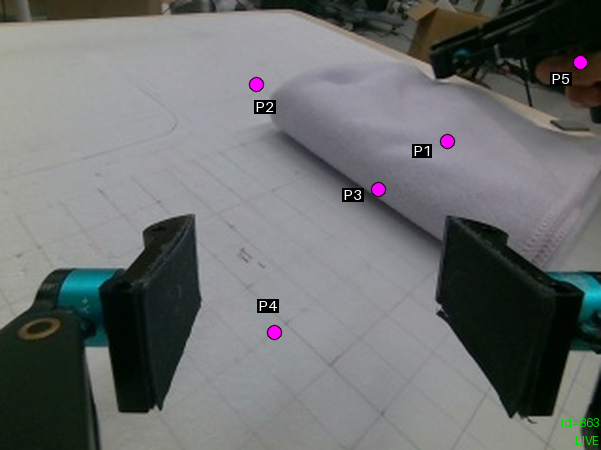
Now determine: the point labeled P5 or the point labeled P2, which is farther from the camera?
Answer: the point labeled P2
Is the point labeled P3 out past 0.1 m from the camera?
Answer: yes
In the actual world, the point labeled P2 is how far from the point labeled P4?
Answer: about 0.252 m
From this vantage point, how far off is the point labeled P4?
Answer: about 0.164 m
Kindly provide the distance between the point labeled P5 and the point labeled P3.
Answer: about 0.188 m
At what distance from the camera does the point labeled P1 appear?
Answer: about 0.250 m
